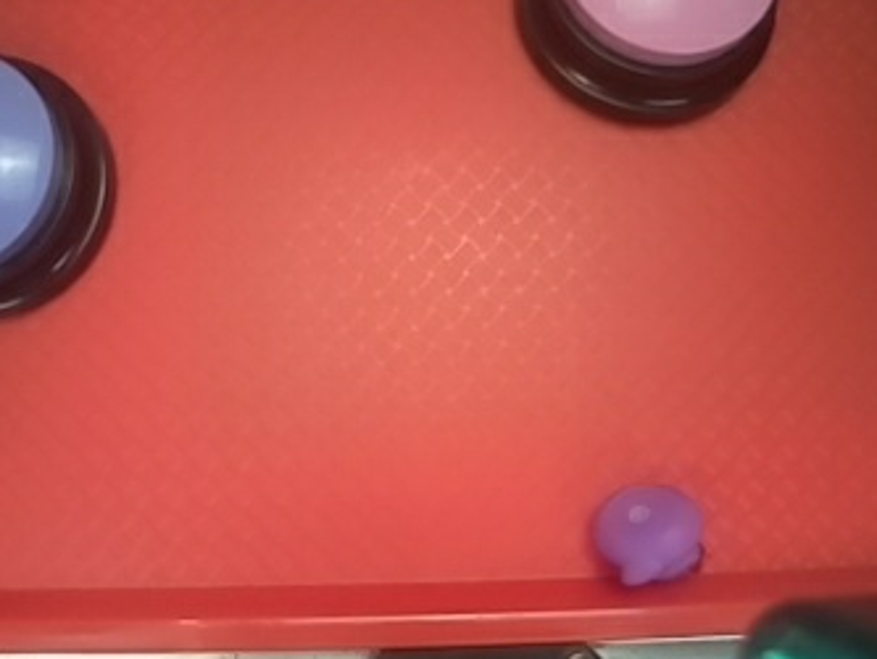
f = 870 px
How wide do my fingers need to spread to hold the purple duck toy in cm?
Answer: ~3.3 cm
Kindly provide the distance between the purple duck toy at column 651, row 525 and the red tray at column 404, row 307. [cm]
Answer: ~10.8 cm
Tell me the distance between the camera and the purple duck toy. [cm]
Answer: ~27.1 cm
